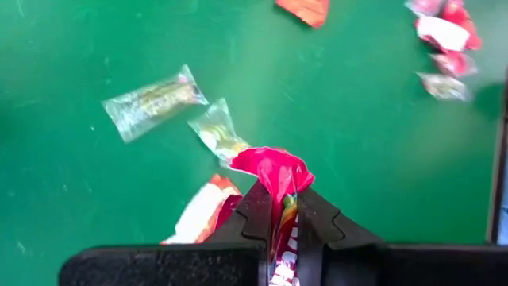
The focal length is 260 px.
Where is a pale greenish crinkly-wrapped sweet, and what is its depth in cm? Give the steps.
Pixel: (138, 110)
Edge pixels: (114, 122), (195, 83)
Size in pixels = sqrt((195 - 114)**2 + (122 - 83)**2) = 90 px
Actual size ~ 7.6 cm
Distance from the camera = focal length * actual size / size in pixels = 260 * 7.6 / 90 = 22.0 cm
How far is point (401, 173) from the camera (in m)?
0.308
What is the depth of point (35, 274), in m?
0.191
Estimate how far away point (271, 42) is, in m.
0.266
